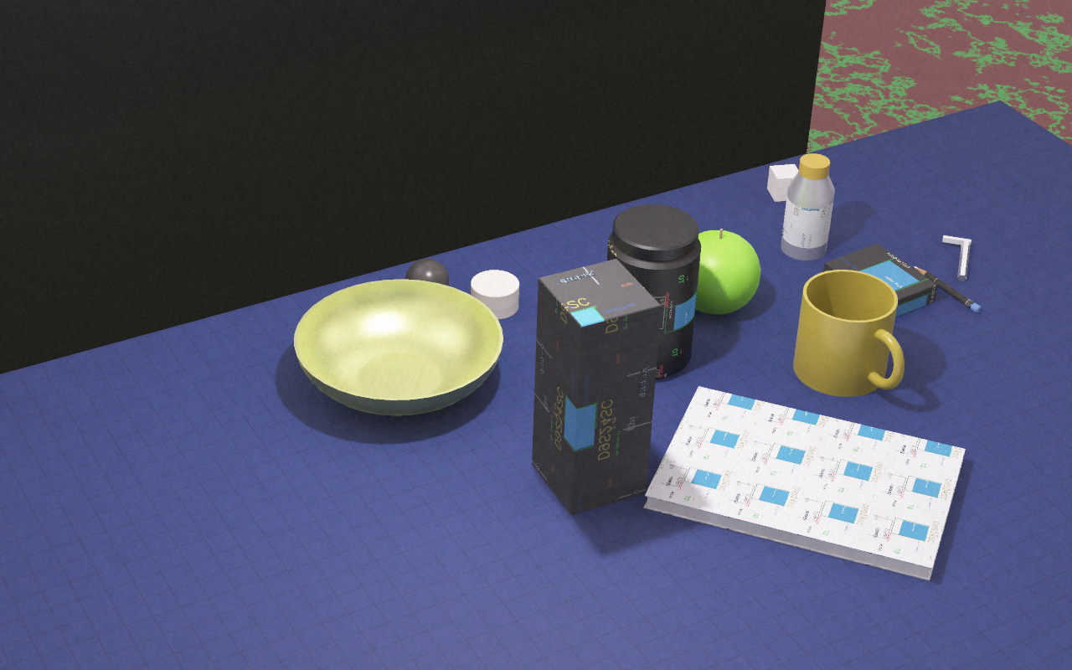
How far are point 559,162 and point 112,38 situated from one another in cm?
63.5

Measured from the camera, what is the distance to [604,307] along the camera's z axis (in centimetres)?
146.5

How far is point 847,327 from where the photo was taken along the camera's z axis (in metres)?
1.660

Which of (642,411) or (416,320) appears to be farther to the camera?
(416,320)

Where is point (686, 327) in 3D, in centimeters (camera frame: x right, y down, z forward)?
(13.8, -0.7, 169.4)

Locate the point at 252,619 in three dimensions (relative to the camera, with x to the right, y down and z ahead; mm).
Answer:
(-222, 222, 1446)

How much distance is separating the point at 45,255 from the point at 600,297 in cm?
84.6

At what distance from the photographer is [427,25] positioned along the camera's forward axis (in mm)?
2163

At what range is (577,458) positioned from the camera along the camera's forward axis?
59.92 inches

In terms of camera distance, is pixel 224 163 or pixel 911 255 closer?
pixel 911 255

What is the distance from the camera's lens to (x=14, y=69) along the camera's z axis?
1.934m

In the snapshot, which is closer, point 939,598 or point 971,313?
point 939,598

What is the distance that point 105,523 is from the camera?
153.3 centimetres

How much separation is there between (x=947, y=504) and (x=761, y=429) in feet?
0.581

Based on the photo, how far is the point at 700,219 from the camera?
1.953 m

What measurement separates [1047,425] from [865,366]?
6.77 inches

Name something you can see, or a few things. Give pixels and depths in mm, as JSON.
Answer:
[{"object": "bottle", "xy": [808, 209], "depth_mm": 1857}, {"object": "box", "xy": [594, 384], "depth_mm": 1485}]

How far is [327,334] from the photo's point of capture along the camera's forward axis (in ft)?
5.651
